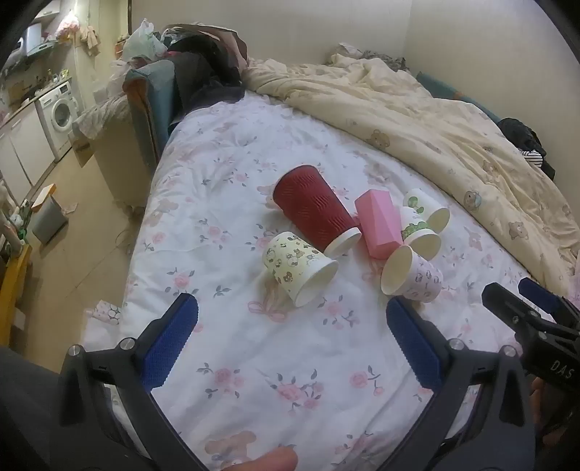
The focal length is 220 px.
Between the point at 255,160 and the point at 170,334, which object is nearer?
the point at 170,334

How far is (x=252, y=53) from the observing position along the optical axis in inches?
42.96

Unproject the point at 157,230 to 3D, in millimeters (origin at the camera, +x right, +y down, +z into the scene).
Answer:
(-195, -3, 285)

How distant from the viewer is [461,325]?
0.243 meters

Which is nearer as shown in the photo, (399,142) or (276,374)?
(276,374)

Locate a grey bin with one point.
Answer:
[47, 221]

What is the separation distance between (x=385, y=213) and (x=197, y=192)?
316 mm

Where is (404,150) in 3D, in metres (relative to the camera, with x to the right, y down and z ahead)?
(0.283, -0.207, 0.484)

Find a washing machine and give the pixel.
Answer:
[60, 112]

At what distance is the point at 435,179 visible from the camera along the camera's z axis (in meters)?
0.451

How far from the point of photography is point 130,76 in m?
0.285

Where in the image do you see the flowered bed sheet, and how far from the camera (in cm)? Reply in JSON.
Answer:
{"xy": [254, 362], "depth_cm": 20.6}

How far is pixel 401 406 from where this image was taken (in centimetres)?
17.0

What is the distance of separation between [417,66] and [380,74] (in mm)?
662

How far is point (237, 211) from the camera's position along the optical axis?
349mm

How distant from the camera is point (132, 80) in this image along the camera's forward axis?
296 mm

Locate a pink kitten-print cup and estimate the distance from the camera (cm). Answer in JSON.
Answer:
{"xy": [413, 277], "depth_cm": 23.9}

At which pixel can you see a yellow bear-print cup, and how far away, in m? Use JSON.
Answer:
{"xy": [297, 266], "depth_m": 0.232}

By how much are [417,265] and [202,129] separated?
0.548 m

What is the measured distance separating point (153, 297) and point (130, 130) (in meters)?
0.620

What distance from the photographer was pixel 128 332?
0.612 feet

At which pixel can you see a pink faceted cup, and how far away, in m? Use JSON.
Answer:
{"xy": [377, 223], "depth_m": 0.306}

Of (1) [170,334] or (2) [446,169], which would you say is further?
(2) [446,169]
